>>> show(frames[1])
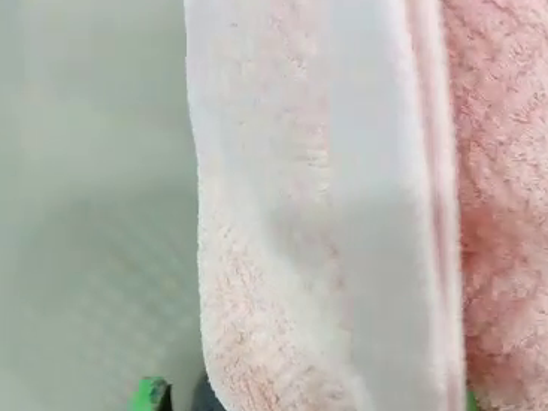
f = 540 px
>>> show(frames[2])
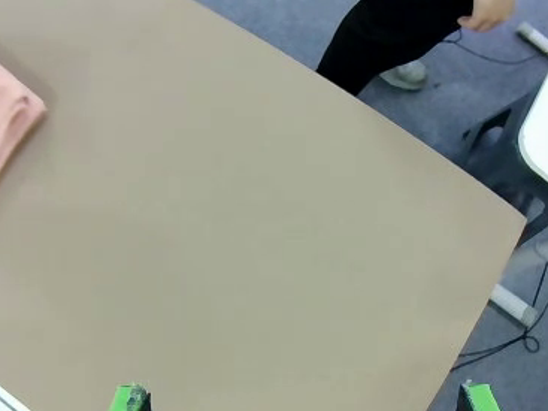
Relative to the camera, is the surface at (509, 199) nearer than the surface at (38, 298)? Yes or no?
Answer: no
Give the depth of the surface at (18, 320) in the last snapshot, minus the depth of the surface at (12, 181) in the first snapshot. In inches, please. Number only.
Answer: 6.5
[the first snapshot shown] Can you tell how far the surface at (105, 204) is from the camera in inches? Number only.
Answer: 19.8
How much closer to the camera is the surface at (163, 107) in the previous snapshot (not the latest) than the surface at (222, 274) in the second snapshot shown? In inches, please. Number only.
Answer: 6.6
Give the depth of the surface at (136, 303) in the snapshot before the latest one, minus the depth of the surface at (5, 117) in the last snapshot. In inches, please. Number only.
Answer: -4.8
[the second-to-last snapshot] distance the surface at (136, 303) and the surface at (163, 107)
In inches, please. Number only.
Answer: 7.7
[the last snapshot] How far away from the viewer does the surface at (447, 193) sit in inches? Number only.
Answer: 28.9
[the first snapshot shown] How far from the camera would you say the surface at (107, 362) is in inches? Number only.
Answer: 20.5
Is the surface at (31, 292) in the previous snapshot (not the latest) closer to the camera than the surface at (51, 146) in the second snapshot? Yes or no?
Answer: yes
